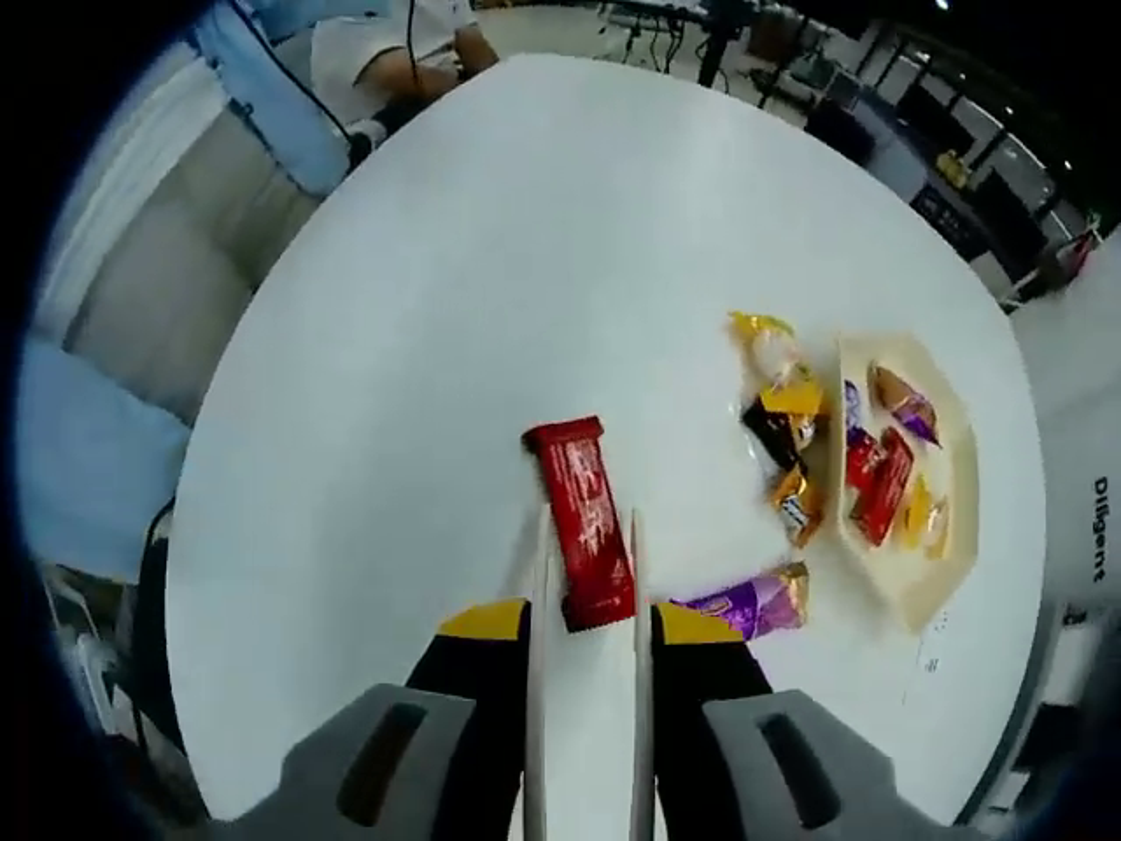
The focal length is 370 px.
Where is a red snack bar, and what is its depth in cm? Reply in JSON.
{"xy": [601, 582], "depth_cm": 14.8}
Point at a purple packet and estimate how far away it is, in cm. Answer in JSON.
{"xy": [761, 605], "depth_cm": 14.9}
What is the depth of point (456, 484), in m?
0.165
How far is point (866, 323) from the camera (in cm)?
23.3
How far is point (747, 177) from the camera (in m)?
0.267
